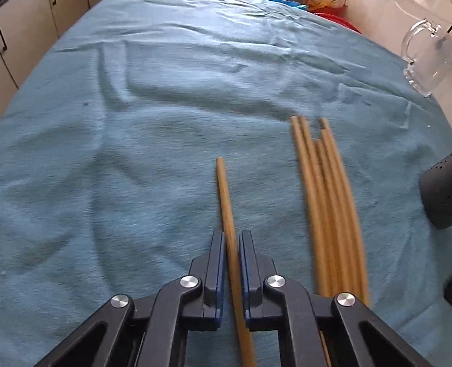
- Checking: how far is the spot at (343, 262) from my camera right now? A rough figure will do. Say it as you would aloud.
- Five inches.
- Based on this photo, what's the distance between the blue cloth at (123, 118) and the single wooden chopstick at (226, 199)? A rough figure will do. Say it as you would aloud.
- Four inches.
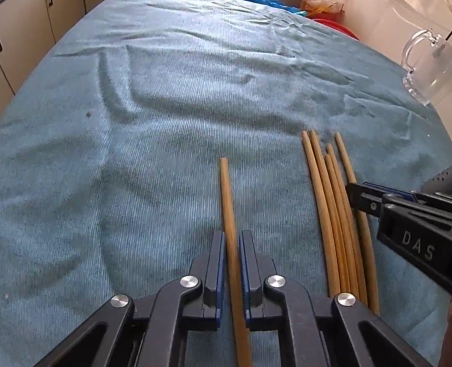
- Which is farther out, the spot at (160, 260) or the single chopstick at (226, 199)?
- The single chopstick at (226, 199).
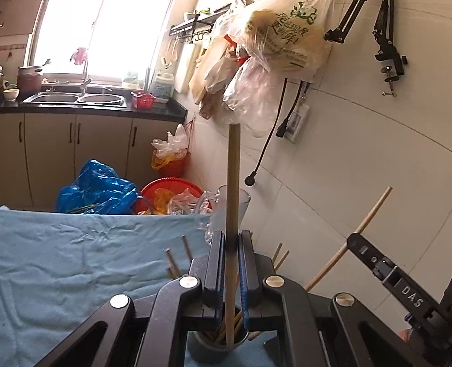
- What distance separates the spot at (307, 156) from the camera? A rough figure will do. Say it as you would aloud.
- Twenty-three inches.
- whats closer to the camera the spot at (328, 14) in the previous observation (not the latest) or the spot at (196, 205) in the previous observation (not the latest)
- The spot at (196, 205) in the previous observation (not the latest).
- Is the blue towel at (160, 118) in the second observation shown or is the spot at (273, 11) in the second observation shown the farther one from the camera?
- The spot at (273, 11) in the second observation shown.
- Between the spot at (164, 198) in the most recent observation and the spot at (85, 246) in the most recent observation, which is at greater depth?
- The spot at (164, 198) in the most recent observation.
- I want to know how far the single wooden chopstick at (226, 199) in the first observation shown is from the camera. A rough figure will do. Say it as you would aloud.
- Five inches.
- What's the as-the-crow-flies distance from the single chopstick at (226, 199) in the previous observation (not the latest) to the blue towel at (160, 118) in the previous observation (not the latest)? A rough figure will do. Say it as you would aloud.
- Three inches.
